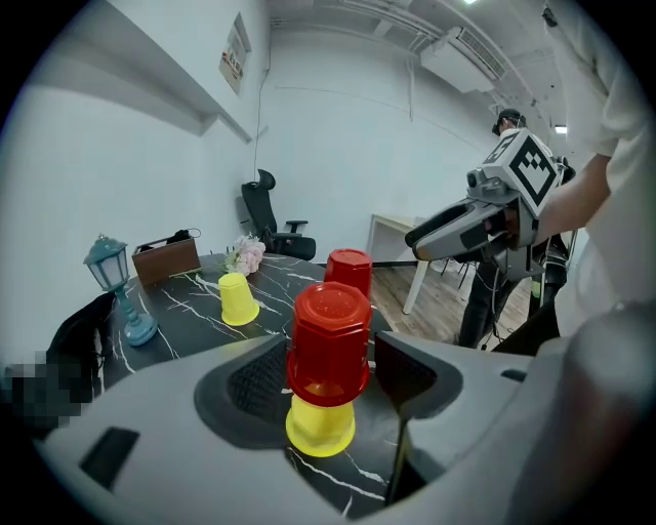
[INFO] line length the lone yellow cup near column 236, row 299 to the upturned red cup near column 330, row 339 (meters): 0.23
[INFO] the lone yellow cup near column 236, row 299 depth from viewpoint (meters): 0.24
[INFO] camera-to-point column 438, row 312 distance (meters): 1.35
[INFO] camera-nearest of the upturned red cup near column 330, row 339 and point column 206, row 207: upturned red cup near column 330, row 339
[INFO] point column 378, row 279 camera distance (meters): 1.87
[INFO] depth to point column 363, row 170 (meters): 1.59
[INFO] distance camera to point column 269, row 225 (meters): 1.39
